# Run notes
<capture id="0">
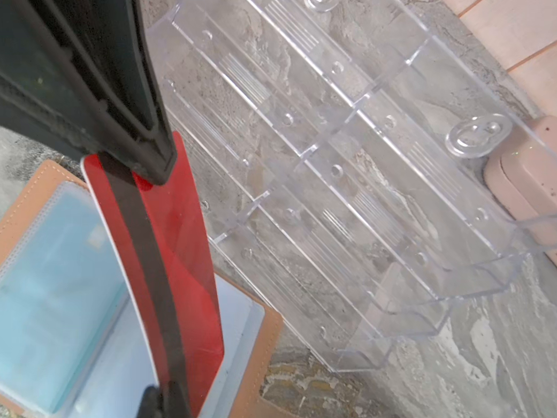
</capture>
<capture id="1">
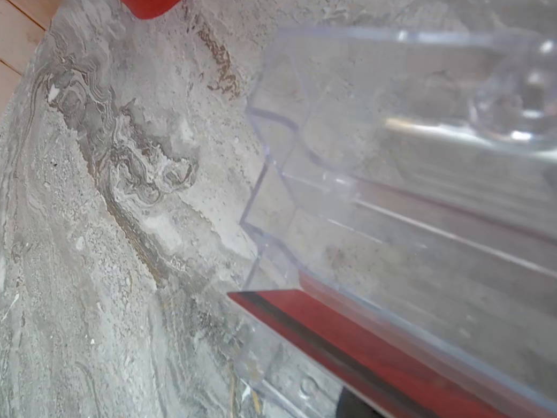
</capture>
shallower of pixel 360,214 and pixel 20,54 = pixel 360,214
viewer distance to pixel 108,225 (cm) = 23.8
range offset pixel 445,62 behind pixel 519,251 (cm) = 2.8
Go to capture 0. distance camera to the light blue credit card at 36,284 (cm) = 15.0
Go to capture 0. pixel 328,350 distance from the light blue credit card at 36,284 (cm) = 17.2
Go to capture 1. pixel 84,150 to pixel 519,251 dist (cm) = 27.5
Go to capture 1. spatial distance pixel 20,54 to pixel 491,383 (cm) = 51.7
